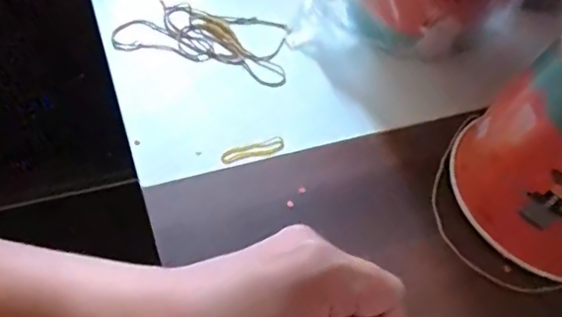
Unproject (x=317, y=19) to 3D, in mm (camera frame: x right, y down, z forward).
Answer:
(34, -131, 526)

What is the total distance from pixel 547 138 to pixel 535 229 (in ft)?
0.21

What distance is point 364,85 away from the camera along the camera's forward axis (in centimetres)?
52.9

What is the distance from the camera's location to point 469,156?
0.44m

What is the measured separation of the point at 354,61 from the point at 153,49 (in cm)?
18.8

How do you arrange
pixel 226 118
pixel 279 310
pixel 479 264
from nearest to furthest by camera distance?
pixel 279 310 → pixel 479 264 → pixel 226 118

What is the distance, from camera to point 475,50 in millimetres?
533

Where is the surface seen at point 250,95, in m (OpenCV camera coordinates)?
(-0.027, -0.057, 0.498)

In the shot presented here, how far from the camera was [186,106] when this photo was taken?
0.48 m

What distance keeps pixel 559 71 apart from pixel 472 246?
14.4cm

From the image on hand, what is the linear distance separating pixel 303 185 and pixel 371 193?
0.180 feet

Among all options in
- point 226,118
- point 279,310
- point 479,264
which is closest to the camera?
point 279,310

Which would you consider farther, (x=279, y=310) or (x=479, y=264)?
(x=479, y=264)

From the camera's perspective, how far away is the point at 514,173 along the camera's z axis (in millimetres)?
397

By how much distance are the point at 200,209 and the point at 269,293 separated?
0.22 meters

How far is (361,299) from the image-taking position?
0.23 m

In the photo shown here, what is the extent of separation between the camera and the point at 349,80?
52.6 centimetres

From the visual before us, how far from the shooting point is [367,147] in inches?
18.19

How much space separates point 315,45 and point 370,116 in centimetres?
8.5

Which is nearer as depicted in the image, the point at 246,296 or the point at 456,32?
the point at 246,296

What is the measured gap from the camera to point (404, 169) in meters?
0.46

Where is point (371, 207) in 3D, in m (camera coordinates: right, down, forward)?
(0.071, 0.039, 0.443)

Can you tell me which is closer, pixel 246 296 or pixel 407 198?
pixel 246 296
